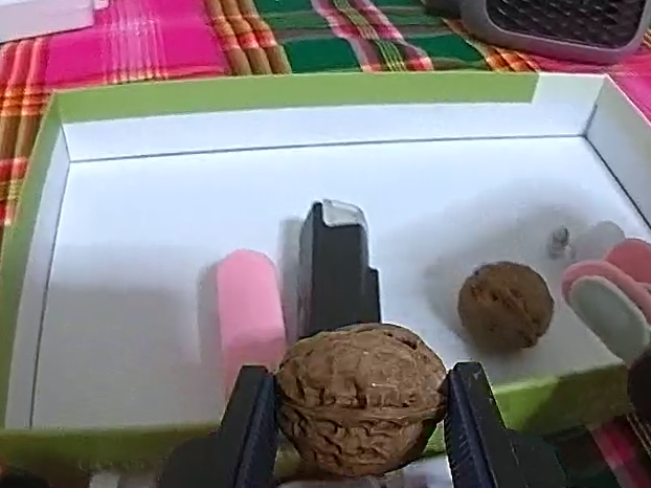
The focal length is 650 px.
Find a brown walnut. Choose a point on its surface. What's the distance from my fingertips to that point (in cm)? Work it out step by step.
Where the fingertips would meet: at (358, 385), depth ≈ 13.1 cm
Brown walnut: at (362, 408), depth ≈ 10.9 cm
Ahead = object depth - fingertip depth = 10.9 - 13.1 = -2.2 cm
Right of the fingertips ≈ 0.1 cm
Down from the fingertips ≈ -0.1 cm
Straight-line distance = √(ahead² + right² + down²) = √((-2.2)² + 0.1² + (-0.1)²) = 2.2 cm
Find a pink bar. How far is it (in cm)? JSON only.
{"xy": [247, 309], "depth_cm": 17.5}
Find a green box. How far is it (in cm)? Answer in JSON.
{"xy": [297, 92], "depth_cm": 25.2}
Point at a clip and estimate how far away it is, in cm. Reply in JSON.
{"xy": [632, 288], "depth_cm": 13.6}
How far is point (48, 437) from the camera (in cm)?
12.8
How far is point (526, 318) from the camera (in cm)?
19.0
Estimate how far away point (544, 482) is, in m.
0.084
